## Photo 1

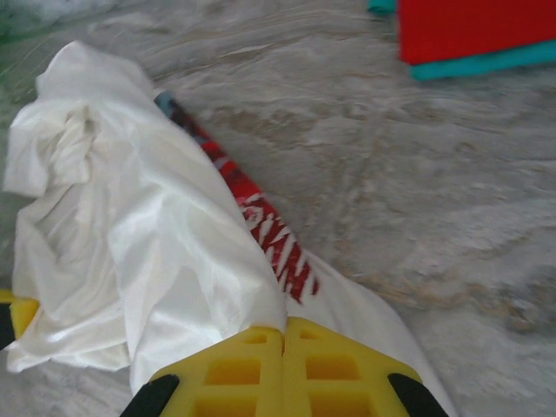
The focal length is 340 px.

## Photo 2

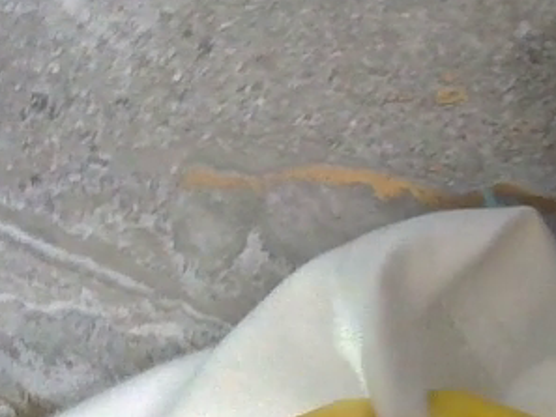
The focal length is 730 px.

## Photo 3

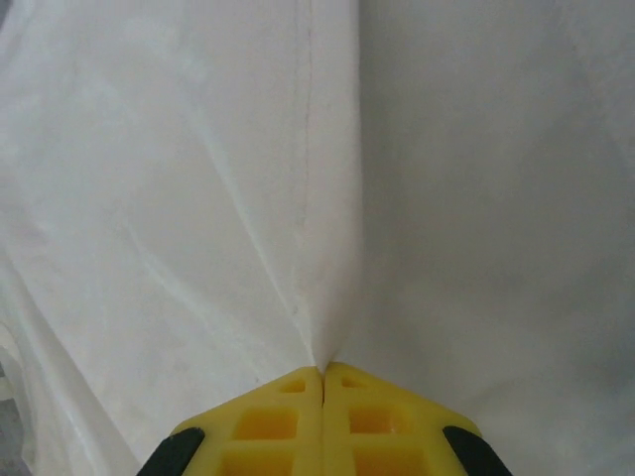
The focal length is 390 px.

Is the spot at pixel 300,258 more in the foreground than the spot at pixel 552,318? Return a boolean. false
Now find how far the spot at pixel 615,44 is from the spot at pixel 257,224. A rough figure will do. ~117 mm
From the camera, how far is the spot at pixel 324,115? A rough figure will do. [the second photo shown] ~115 mm
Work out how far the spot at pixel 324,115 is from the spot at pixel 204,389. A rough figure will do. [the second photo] ~48 mm
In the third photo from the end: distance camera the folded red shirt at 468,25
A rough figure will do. ~288 mm
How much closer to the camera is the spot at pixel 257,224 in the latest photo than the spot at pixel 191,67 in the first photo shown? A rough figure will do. 264 mm
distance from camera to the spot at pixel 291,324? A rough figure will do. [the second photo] ~115 mm
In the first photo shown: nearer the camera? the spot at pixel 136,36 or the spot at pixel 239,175 the spot at pixel 239,175
